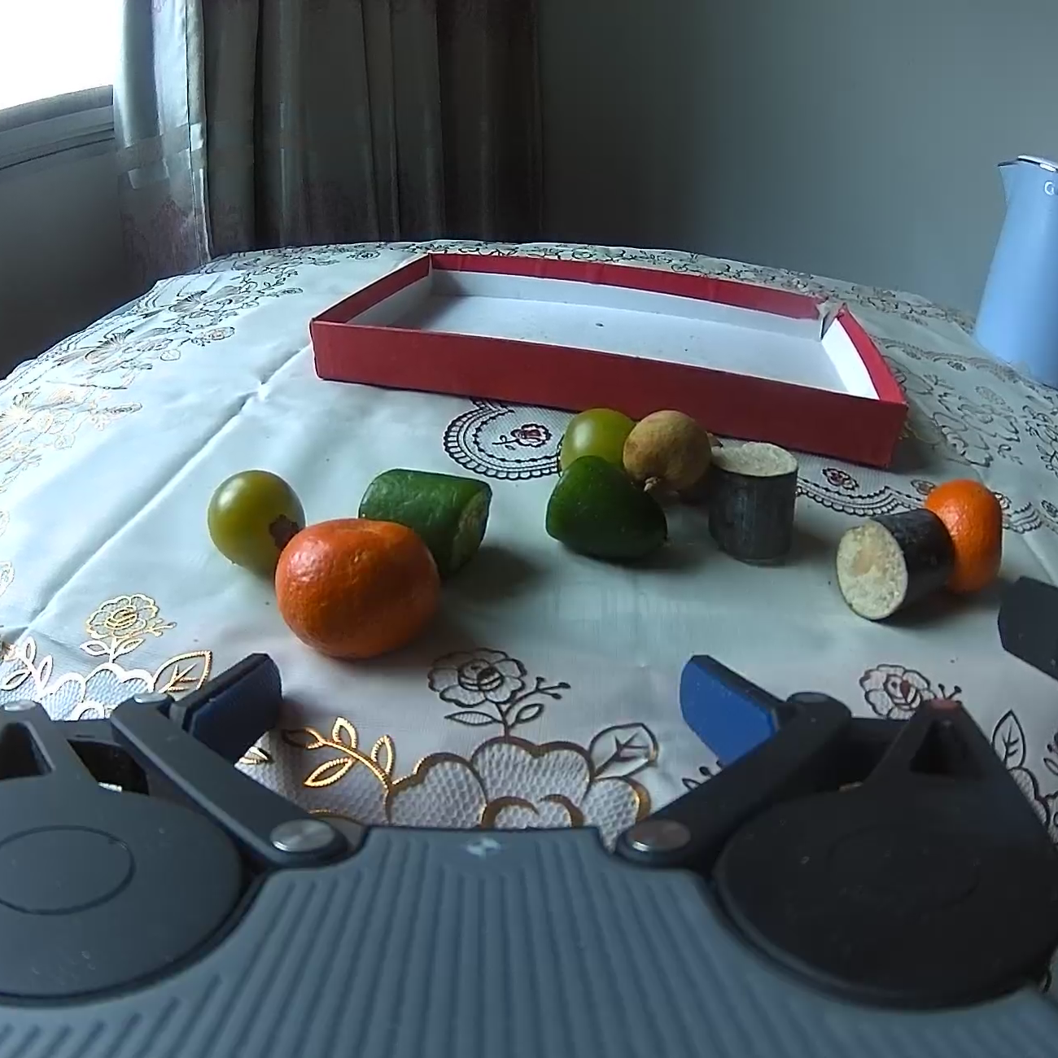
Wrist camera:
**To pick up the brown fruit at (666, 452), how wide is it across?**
30 mm.

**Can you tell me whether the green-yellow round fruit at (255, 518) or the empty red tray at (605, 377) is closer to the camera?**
The green-yellow round fruit.

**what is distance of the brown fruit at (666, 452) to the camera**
195 mm.

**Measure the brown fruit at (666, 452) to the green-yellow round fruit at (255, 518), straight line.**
136 mm.

